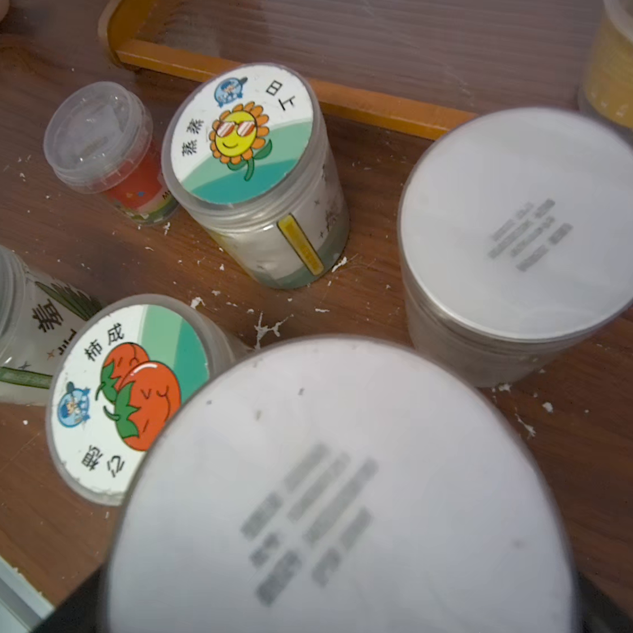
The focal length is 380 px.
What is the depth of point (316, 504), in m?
0.07
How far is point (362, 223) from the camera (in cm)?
26.6
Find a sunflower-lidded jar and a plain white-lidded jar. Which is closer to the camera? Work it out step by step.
Sunflower-lidded jar: pixel (247, 155), depth ≈ 19.1 cm
Plain white-lidded jar: pixel (534, 216), depth ≈ 13.7 cm
Depths: 13.7 < 19.1
Closer: plain white-lidded jar
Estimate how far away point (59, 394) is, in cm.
17.2
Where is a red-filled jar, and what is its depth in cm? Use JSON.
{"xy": [99, 145], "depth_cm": 25.1}
